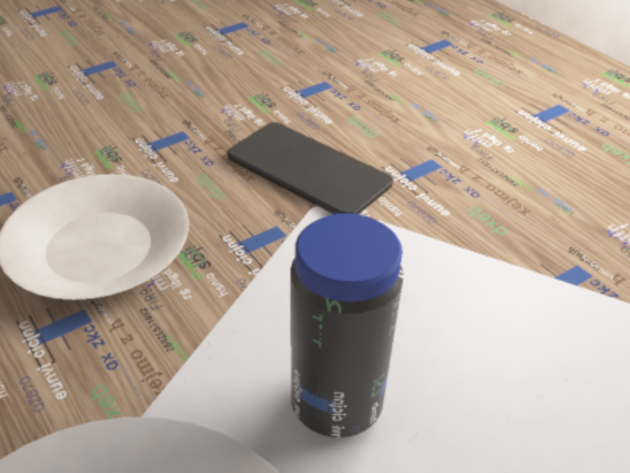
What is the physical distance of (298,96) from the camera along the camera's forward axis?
2.558 feet

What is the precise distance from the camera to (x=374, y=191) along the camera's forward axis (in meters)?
0.639

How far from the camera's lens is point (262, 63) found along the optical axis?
833mm

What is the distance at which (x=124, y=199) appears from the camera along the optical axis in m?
0.622

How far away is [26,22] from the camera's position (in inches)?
35.70

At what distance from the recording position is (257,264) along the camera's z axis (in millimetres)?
578

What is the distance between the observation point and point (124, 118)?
741mm

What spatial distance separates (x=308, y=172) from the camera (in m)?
0.659

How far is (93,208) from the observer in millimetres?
618
